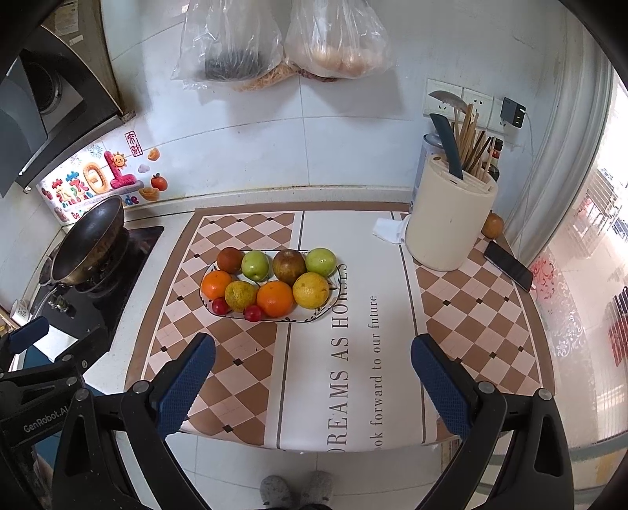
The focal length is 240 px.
Taking the surface at 113,345 as the reference, the surface at 377,203 is farther away by 22 centimetres.
The z-distance from the camera to the surface at 365,130 is 47 centimetres.
Along the camera's viewing axis, the surface at 230,295 is 39 centimetres out.
The real-world distance between the surface at 141,377 and the surface at 365,130 is approximately 71 centimetres.
Of the surface at 519,272 and the surface at 141,377, the one farther from the camera is the surface at 519,272.
The photo places the surface at 159,289 at a depth of 49 centimetres.
The Euclidean distance from the surface at 230,295 to the surface at 159,289 measures 24 centimetres.
